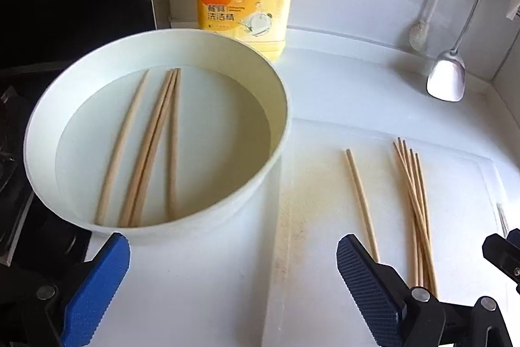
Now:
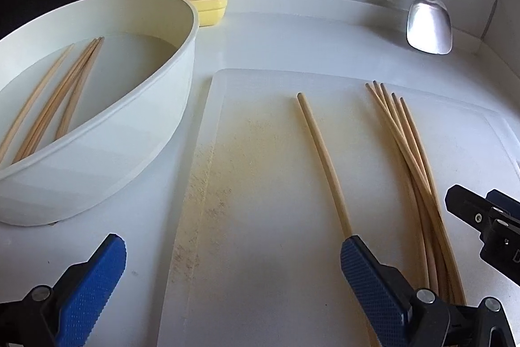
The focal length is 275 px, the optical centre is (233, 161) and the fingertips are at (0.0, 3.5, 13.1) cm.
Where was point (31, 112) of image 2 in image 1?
[130, 137]
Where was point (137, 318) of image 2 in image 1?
[243, 305]
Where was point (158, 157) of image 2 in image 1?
[252, 196]
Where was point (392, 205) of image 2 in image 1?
[402, 238]
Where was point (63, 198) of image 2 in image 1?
[181, 227]
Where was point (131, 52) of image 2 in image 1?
[211, 90]
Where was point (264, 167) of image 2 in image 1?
[326, 206]
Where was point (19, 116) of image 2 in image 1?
[119, 141]
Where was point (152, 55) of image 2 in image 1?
[232, 98]
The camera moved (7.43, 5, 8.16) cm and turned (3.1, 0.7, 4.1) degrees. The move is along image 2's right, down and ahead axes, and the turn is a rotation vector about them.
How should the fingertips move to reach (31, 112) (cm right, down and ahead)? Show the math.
Same point in image 1: (130, 137)
Lens distortion: too large to triangulate
Depth by eye ≈ 21.1 cm
Right of the camera ≈ -19.7 cm
Down from the camera ≈ -4.7 cm
Offset = (right, down, depth) − fingertips = (-19.7, -4.7, 21.1) − (0.0, 3.5, 13.1) = (-19.7, -8.2, 8.0) cm
Would closing now pinch that exact spot? no
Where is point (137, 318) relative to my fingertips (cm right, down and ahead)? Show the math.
Same point in image 1: (243, 305)
Lens distortion: too large to triangulate
Depth by eye ≈ 13.0 cm
Right of the camera ≈ -5.5 cm
Down from the camera ≈ 8.9 cm
Offset = (right, down, depth) − fingertips = (-5.5, 8.9, 13.0) − (0.0, 3.5, 13.1) = (-5.5, 5.4, -0.1) cm
Would closing now pinch that exact spot? no
